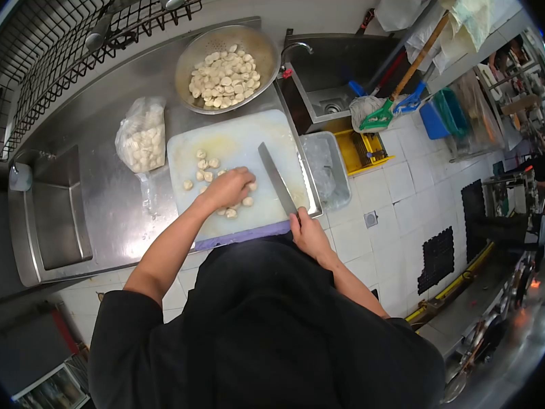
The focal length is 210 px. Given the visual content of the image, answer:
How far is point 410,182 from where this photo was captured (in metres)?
1.56

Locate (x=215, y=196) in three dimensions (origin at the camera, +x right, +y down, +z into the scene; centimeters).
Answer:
(-13.1, -1.7, 47.5)

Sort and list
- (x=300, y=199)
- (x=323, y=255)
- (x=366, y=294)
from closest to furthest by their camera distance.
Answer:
(x=366, y=294), (x=323, y=255), (x=300, y=199)

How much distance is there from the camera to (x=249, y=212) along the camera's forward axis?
0.59m

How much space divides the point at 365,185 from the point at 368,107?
86.5 cm

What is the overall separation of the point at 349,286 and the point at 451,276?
216.6 cm

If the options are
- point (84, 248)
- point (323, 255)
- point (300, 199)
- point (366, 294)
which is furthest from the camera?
point (84, 248)

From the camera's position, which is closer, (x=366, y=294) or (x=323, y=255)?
(x=366, y=294)

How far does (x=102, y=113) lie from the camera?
0.59 m

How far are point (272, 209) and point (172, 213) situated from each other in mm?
322

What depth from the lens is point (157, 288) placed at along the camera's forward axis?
33.8 centimetres

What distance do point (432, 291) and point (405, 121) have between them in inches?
65.25

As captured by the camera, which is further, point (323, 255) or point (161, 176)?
point (161, 176)

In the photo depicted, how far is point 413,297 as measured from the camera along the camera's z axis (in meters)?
1.49

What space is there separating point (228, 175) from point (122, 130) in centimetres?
39.1

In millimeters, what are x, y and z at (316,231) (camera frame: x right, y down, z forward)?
(106, 65, 496)

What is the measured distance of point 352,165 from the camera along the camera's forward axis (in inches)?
55.17

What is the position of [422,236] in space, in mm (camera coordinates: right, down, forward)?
(1389, 301, 1555)

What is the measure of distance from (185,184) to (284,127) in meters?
0.34

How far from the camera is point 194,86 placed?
1.802ft

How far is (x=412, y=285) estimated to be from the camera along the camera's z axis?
1.52 meters

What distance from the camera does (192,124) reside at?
63.9 cm
